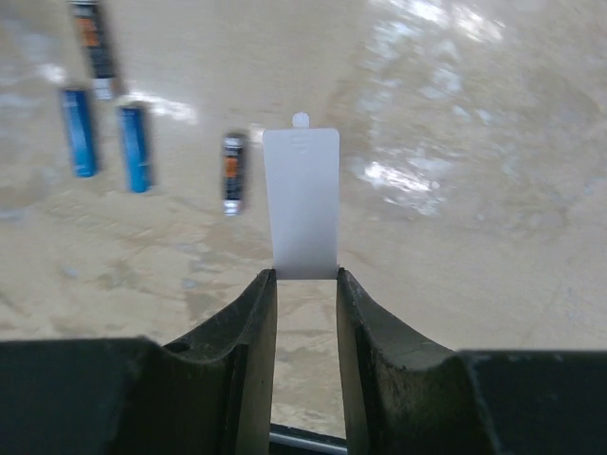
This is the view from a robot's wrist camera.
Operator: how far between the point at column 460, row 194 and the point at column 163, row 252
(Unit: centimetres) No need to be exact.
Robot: 17 cm
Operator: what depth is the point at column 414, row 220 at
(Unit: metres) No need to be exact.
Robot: 0.20 m
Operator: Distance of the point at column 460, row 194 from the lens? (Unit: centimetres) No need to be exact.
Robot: 19 cm
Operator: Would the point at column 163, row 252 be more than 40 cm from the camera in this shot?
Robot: Nope
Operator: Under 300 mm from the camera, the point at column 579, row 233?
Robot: Yep
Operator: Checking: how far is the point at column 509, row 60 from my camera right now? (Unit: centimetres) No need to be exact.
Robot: 16 cm
